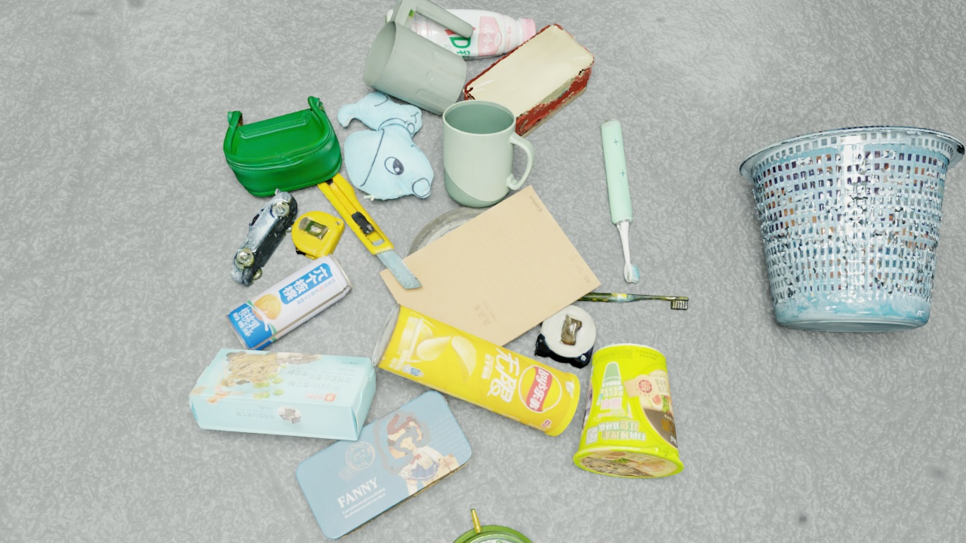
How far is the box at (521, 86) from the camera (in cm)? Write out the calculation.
Edge pixels: (465, 100), (561, 26)
Physical span across the view ~ 15.6 cm
Span in the image = sqrt((561 - 465)**2 + (100 - 26)**2) = 121 px
Focal length ~ 690 px
Distance = focal length * physical span / span in the image = 690 * 15.6 / 121 = 89.0 cm
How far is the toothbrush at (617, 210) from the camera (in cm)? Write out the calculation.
Edge pixels: (609, 120), (630, 282)
Physical span across the view ~ 20.6 cm
Span in the image = sqrt((630 - 609)**2 + (282 - 120)**2) = 163 px
Distance = focal length * physical span / span in the image = 690 * 20.6 / 163 = 87.2 cm
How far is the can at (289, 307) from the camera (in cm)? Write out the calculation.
Edge pixels: (235, 335), (343, 270)
Physical span across the view ~ 14.1 cm
Span in the image = sqrt((343 - 235)**2 + (335 - 270)**2) = 126 px
Distance = focal length * physical span / span in the image = 690 * 14.1 / 126 = 77.2 cm
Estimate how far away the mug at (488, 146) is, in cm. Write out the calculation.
Edge pixels: (486, 101), (486, 207)
Physical span across the view ~ 12.5 cm
Span in the image = 207 - 101 = 106 px
Distance = focal length * physical span / span in the image = 690 * 12.5 / 106 = 81.4 cm
